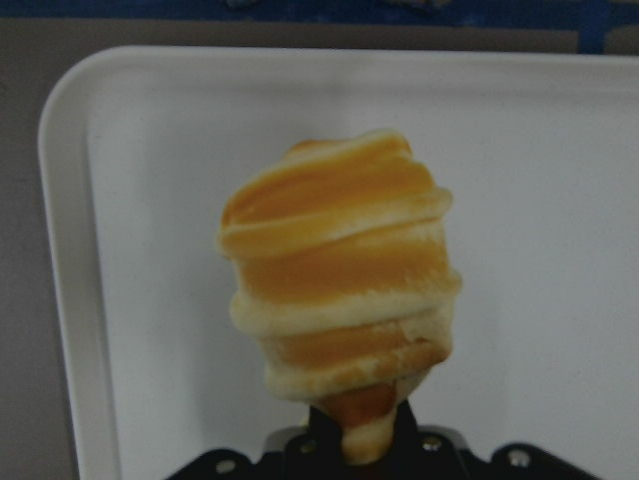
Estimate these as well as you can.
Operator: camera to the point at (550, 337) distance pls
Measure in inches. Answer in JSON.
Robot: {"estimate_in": 7.6}
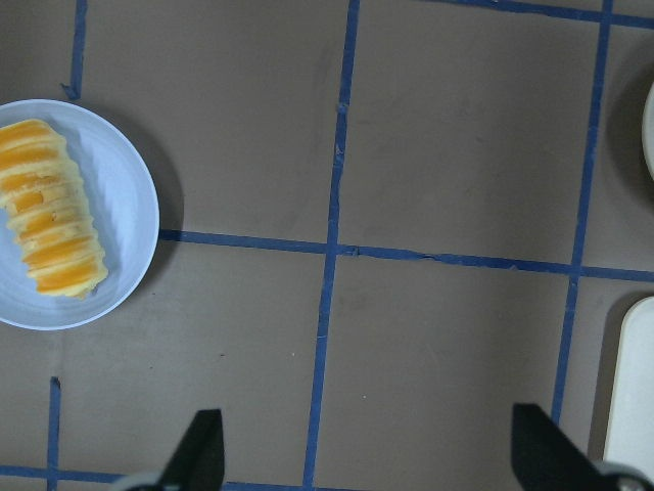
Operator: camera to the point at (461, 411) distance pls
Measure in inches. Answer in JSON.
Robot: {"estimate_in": 18.4}
